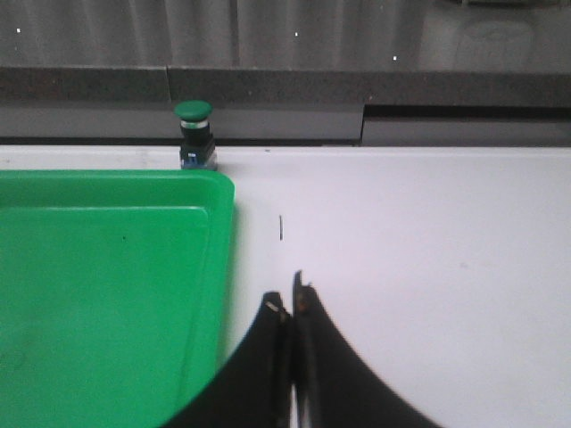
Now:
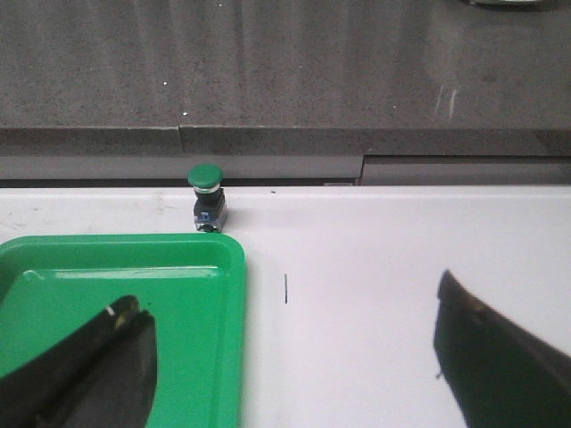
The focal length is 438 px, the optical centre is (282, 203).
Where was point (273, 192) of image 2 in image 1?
[267, 150]
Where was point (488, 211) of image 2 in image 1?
[499, 166]
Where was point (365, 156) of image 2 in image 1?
[365, 109]
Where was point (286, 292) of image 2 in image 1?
[281, 231]
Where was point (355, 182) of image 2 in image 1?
[355, 144]
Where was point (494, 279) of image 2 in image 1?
[514, 221]
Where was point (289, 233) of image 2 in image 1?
[284, 181]
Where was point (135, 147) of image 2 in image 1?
[119, 92]
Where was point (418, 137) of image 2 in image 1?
[422, 83]
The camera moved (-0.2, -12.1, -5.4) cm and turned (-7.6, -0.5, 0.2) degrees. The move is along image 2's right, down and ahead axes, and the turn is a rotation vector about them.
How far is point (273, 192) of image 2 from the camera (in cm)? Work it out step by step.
In image 1: (267, 150)
Lens distortion: small
Corrected for the turn = (267, 150) rotated by (7.6, 0.5, -0.2) degrees = (270, 90)
Disparity in y = 90 - 192 = -102 px
Pixels from centre = 90 - 203 = -113 px
Depth = (focal length * move down - pixels from centre * move ahead) / disparity = (438 * (-12.1) - (-113) * (-5.4)) / (-102) = (-5299.8 - 610.2) / (-102) = -5910 / (-102) = 57.9 cm
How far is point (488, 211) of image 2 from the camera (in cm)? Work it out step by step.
In image 1: (499, 166)
Lens distortion: small
Corrected for the turn = (499, 166) rotated by (7.6, 0.5, -0.2) degrees = (508, 105)
Disparity in y = 105 - 211 = -106 px
Pixels from centre = 105 - 203 = -98 px
Depth = (focal length * move down - pixels from centre * move ahead) / disparity = (438 * (-12.1) - (-98) * (-5.4)) / (-106) = (-5299.8 - 529.2) / (-106) = -5829 / (-106) = 55.0 cm
